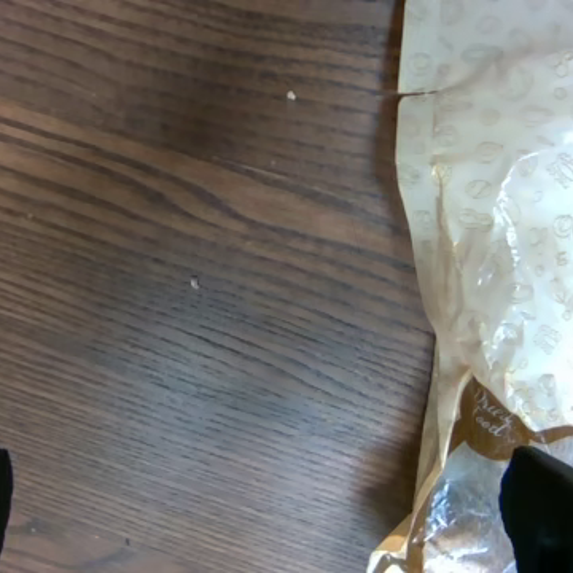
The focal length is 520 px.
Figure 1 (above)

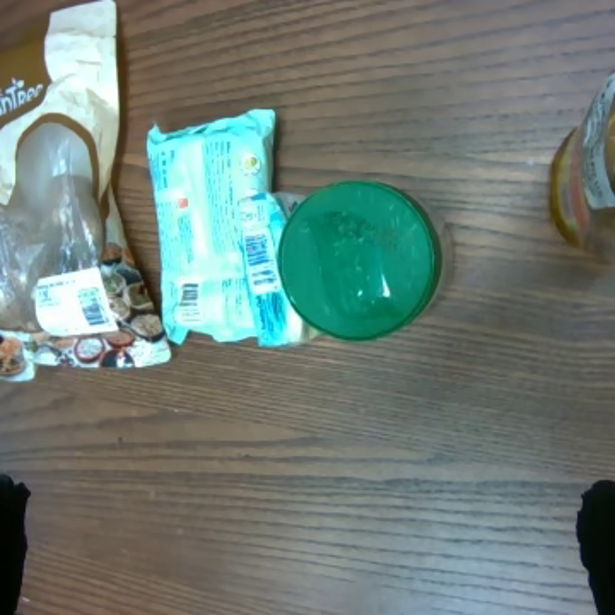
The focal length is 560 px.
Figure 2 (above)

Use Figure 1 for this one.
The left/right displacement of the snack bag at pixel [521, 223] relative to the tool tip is 6.3 centimeters to the right.
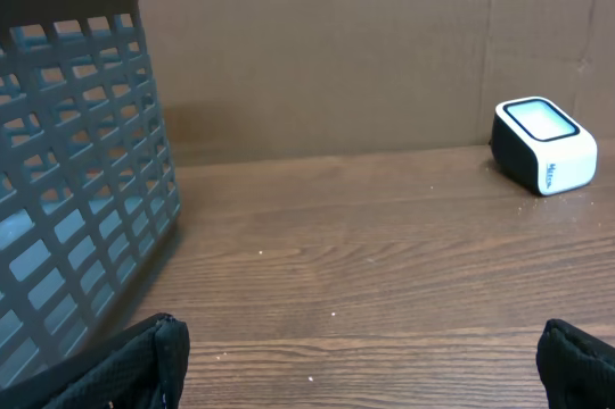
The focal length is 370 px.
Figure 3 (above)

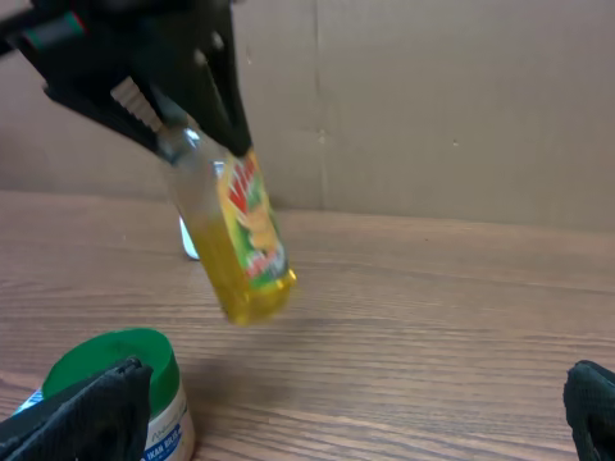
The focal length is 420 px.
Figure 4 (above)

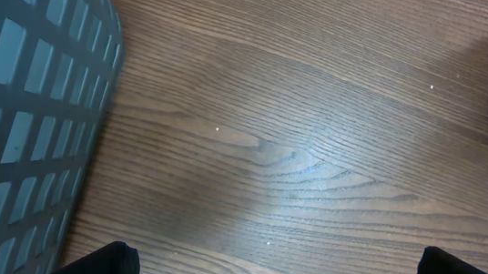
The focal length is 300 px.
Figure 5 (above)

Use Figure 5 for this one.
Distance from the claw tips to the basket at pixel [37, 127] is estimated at 15.4 centimeters.
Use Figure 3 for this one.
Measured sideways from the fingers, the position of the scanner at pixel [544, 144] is 22.1 centimeters to the right.
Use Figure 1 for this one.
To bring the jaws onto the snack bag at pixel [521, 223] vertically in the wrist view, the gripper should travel 3.4 centimeters up.
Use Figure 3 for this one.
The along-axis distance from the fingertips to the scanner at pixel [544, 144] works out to 35.3 centimeters.
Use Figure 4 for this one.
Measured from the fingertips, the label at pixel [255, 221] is 17.5 centimeters away.
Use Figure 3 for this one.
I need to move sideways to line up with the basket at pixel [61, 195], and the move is 20.3 centimeters to the left.
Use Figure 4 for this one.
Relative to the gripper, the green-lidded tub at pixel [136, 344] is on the left.
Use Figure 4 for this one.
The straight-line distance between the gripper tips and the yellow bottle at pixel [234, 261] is 17.5 centimeters.
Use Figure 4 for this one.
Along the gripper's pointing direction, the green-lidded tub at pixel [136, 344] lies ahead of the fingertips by 13.0 centimeters.
